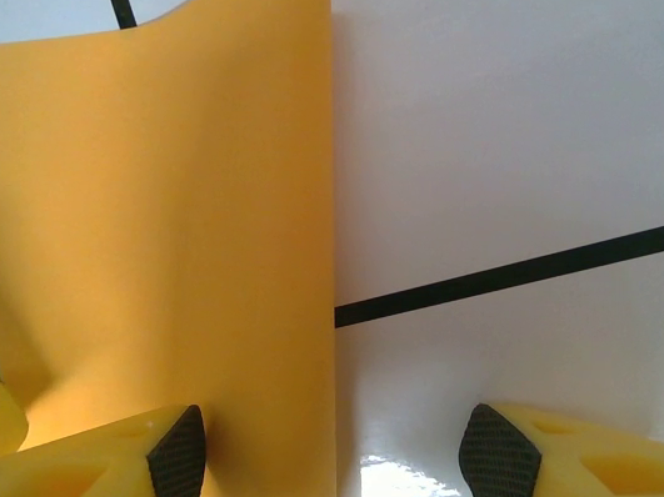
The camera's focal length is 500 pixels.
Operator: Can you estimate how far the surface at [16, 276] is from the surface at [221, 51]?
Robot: About 74 mm.
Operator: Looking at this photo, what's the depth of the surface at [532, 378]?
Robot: About 88 mm.
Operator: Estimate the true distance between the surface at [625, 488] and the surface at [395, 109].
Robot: About 69 mm.
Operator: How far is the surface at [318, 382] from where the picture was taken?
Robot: About 89 mm.
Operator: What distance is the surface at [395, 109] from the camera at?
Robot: About 87 mm.
